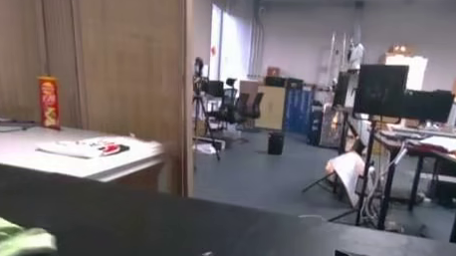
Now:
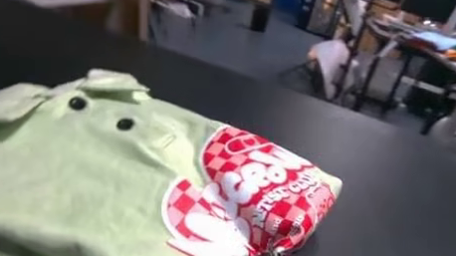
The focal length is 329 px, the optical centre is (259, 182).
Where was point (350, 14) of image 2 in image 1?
[357, 129]
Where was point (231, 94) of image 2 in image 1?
[287, 236]
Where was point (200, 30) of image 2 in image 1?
[224, 162]
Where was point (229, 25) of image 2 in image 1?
[249, 154]
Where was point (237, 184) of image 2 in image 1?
out of view
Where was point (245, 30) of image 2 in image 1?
[263, 155]
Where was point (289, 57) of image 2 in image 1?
[308, 172]
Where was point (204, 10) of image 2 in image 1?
[226, 145]
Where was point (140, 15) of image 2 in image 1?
[187, 170]
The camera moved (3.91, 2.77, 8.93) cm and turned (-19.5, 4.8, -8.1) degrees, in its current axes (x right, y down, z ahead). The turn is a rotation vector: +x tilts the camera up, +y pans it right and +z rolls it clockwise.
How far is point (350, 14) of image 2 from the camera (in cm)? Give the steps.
Same point in image 1: (357, 129)
Lens distortion: small
Without the rotation = (357, 129) rotated by (19.5, -4.8, 8.1) degrees = (352, 20)
Shift in y = 20 - 14 = 6 px, too small to triangulate
Estimated depth ≈ 323.6 cm
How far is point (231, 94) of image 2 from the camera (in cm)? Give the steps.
Same point in image 1: (287, 236)
Lens distortion: small
Without the rotation = (287, 236) rotated by (19.5, -4.8, 8.1) degrees = (259, 125)
Shift in y = 125 - 94 = 31 px
Pixels from centre = 125 - 182 = -57 px
Depth = (focal length * move down - pixels from centre * move ahead) / shift = (329 * 2.77 - (-57) * 8.93) / 31 = (911.33 - (-509.01)) / 31 = 1420.34 / 31 = 45.8 cm
